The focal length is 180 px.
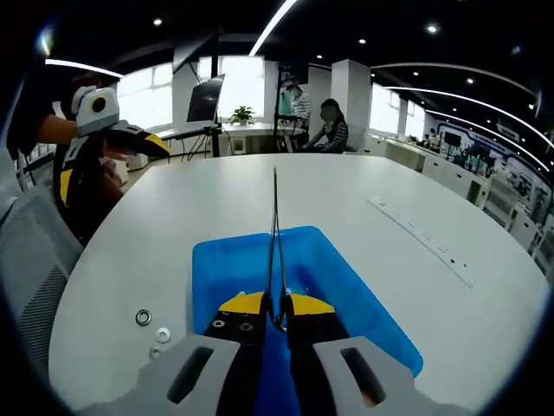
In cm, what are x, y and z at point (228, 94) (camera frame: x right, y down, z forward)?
(-114.4, -268.5, 344.8)

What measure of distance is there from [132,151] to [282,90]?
1.868 metres

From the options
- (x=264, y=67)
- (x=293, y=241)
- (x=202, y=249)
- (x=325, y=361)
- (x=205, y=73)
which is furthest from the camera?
(x=264, y=67)

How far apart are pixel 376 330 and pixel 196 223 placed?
0.273 m

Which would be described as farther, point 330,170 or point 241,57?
point 241,57

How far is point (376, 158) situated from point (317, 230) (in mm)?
902

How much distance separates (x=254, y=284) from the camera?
17.7cm

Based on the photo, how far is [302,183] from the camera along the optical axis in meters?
0.437

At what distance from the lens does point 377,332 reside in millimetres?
95

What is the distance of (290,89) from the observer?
157.3 cm

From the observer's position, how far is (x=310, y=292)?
0.559ft

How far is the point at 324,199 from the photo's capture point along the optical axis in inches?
14.33

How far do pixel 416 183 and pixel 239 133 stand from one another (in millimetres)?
1863

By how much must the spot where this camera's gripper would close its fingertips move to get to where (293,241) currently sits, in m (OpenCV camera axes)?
(0.012, -0.033, 0.056)

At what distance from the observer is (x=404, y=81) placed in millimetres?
3045

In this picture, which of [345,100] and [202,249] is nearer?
[202,249]

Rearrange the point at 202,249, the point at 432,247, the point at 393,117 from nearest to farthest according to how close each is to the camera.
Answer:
the point at 202,249 → the point at 432,247 → the point at 393,117

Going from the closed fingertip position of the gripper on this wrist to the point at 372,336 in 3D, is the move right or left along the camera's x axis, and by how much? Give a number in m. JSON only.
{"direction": "right", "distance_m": 0.066}

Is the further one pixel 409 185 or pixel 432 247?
pixel 409 185

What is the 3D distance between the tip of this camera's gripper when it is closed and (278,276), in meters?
0.061

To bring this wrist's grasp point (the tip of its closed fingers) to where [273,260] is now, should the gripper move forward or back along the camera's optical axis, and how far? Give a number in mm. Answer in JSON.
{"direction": "forward", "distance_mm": 60}

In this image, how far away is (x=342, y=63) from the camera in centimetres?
300.4

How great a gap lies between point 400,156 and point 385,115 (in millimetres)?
2695

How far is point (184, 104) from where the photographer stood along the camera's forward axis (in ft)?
10.771

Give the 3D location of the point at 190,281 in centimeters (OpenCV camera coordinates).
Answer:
(-9.6, 7.5, 17.3)

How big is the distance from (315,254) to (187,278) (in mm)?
142

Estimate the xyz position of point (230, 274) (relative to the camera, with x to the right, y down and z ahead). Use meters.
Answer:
(-0.047, 0.061, 0.169)
